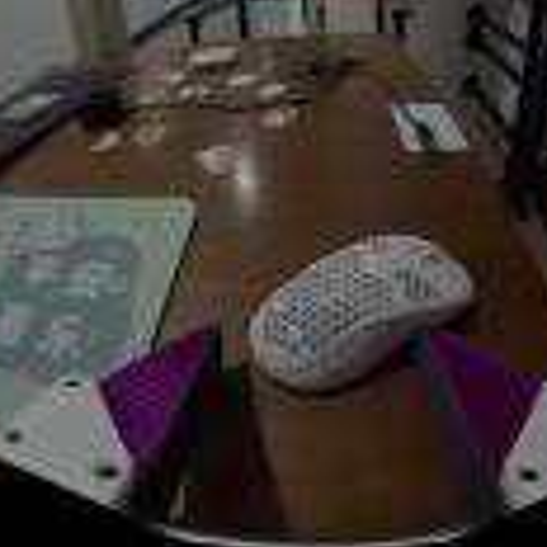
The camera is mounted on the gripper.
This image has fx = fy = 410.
**Question:** how far the spot at pixel 40,469 from the spot at pixel 511,162
Answer in centimetres.
**Answer:** Somewhere around 135.2 centimetres.

**Question:** Would you say the spot at pixel 91,304 or the spot at pixel 40,469 is farther from the camera?
**Answer:** It's the spot at pixel 91,304.

**Question:** Tell me how far into the scene the spot at pixel 30,49 sits, measured from the camera. Answer in centimetres.
**Answer:** Around 207.1 centimetres.

